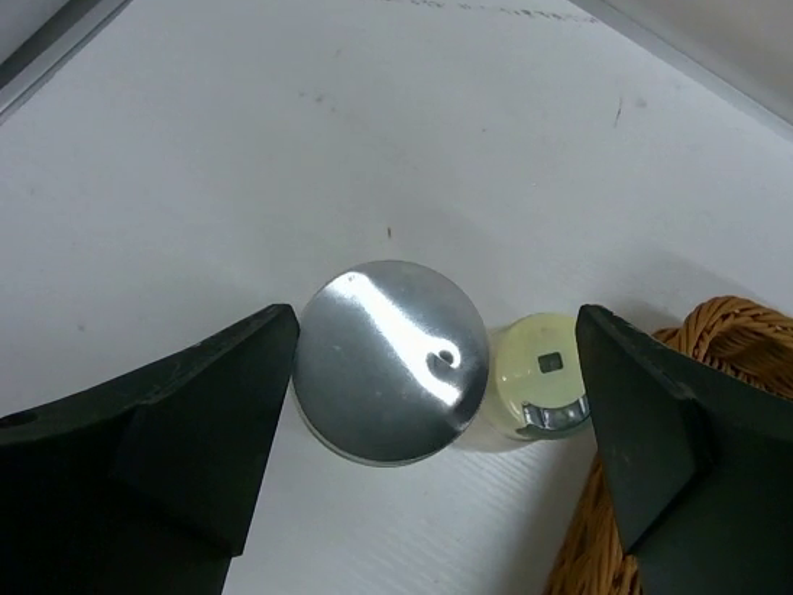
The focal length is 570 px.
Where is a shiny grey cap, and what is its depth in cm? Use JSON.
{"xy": [391, 377], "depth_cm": 15.7}
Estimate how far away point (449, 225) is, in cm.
33.5
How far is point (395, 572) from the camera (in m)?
0.276
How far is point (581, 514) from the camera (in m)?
0.295
